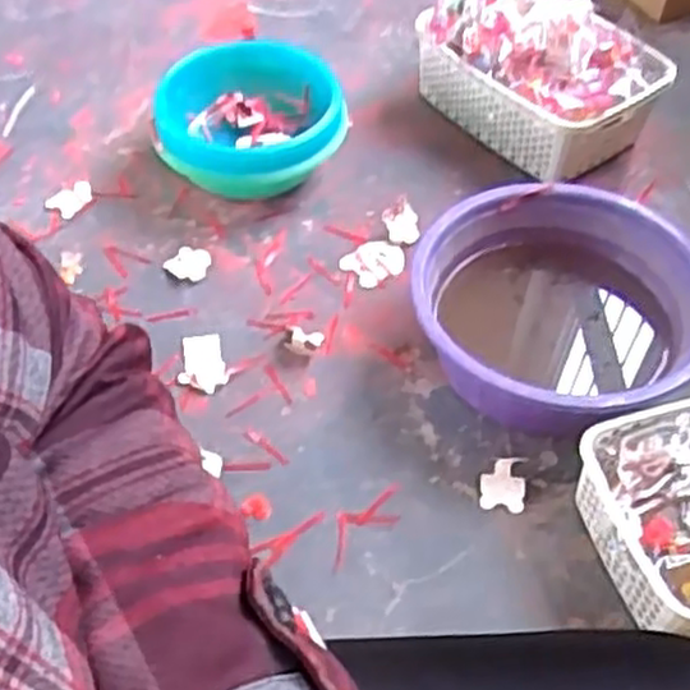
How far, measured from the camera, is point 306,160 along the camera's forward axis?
3.579 feet

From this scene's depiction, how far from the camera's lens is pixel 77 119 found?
1300 mm

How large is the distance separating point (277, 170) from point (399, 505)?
0.428 meters

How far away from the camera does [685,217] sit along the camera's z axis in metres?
1.162

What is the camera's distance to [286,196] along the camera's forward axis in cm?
116.9

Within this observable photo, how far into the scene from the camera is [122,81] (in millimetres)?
1363

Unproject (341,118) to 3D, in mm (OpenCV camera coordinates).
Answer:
(-6, -273, 1121)

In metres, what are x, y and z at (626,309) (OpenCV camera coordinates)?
(0.303, -0.037, 1.030)

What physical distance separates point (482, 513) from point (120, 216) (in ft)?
1.954

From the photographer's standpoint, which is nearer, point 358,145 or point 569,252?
point 569,252

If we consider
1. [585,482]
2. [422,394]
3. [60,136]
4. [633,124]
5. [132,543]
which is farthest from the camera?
[60,136]

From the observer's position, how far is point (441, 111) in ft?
4.078

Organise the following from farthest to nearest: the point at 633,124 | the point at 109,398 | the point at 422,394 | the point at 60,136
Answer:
1. the point at 60,136
2. the point at 633,124
3. the point at 422,394
4. the point at 109,398

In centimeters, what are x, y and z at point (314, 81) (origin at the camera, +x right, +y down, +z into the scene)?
(-4.1, -33.9, 119.2)

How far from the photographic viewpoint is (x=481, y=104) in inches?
46.33

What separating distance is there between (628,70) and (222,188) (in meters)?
0.488

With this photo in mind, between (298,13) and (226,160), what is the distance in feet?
1.591

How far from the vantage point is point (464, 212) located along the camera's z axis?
39.34 inches

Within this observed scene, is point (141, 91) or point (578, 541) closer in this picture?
point (578, 541)

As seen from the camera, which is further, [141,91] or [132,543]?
[141,91]

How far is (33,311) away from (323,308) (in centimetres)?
79.2

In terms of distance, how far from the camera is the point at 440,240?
97.9 cm

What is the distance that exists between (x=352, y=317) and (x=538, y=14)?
1.469 ft
